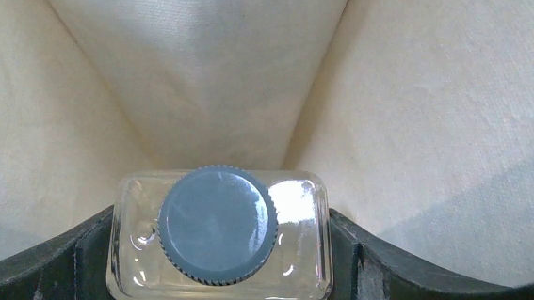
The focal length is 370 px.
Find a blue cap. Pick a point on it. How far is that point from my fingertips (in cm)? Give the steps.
Where the fingertips would meet: pixel (232, 211), depth ≈ 14.9 cm
Blue cap: pixel (217, 224), depth ≈ 10.8 cm
Forward = object depth - fingertip depth = 10.8 - 14.9 = -4.1 cm
Right of the fingertips ≈ -0.4 cm
Down from the fingertips ≈ -0.1 cm
Distance = √(forward² + right² + down²) = √((-4.1)² + (-0.4)² + (-0.1)²) = 4.1 cm
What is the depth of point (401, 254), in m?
0.096
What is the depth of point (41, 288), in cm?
7.5
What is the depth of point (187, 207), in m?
0.110
